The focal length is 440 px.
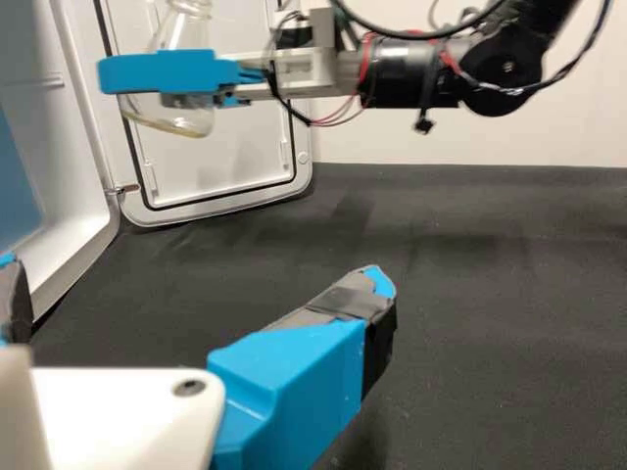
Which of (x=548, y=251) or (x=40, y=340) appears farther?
(x=548, y=251)

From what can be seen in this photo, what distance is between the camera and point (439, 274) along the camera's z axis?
42.5cm

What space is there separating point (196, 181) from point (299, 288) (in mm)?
250

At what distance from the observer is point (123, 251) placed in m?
0.524

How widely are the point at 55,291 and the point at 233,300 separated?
0.558ft

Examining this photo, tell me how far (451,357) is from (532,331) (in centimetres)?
7.3

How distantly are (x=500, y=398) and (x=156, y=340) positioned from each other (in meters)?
0.260

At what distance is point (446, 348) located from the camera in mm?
328

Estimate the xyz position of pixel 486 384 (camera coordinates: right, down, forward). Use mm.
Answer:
(116, 98, 294)

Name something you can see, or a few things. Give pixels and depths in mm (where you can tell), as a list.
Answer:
- open door (226,147): 587 mm
- flask (186,121)

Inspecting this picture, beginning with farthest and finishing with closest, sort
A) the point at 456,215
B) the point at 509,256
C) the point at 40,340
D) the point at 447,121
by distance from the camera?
the point at 447,121 → the point at 456,215 → the point at 509,256 → the point at 40,340

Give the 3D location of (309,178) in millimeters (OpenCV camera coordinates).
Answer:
(-3, -87, 652)

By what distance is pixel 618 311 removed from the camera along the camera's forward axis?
14.03 inches

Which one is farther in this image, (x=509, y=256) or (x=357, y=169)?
(x=357, y=169)

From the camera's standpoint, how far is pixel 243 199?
0.611 m

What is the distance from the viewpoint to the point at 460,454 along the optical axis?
24.7cm

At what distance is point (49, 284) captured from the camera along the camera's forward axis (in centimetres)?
41.4

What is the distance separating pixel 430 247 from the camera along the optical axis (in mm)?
480
